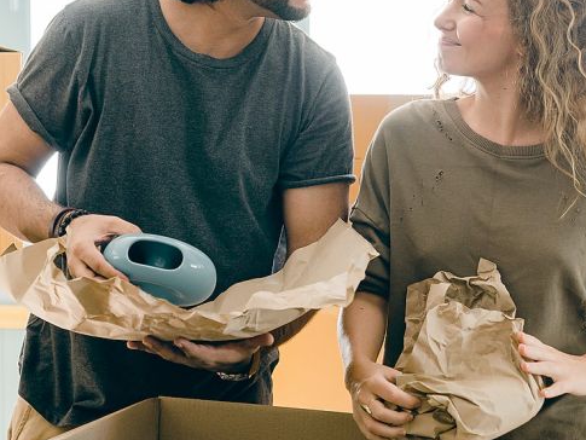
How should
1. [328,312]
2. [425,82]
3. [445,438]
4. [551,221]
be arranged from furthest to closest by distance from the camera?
[425,82] > [328,312] > [551,221] > [445,438]

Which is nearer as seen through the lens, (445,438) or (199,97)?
(445,438)

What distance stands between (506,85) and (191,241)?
1.42ft

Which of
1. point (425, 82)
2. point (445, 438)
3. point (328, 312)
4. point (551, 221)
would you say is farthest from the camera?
point (425, 82)

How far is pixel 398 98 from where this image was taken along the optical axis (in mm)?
1964

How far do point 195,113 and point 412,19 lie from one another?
170 cm

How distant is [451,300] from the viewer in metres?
1.21

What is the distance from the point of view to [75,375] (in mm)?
1449

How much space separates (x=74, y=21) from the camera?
56.1 inches

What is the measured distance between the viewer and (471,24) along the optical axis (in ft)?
4.52

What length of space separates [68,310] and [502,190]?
538 millimetres

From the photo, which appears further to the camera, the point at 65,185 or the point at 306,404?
the point at 306,404

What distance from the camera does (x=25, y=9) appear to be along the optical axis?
2.98 m

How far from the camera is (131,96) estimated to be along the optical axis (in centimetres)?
141

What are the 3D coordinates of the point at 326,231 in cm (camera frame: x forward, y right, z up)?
(141, 4, -1)

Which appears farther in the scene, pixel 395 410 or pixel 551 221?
pixel 551 221

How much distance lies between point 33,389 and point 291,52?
558 millimetres

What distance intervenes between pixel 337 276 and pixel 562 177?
0.37m

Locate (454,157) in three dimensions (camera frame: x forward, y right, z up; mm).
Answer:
(1370, 194, 75)

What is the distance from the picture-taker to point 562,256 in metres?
1.31

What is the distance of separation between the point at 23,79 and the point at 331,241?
47cm

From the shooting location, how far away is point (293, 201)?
1.46m

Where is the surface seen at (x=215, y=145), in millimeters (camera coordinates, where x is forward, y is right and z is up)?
(1412, -96, 93)
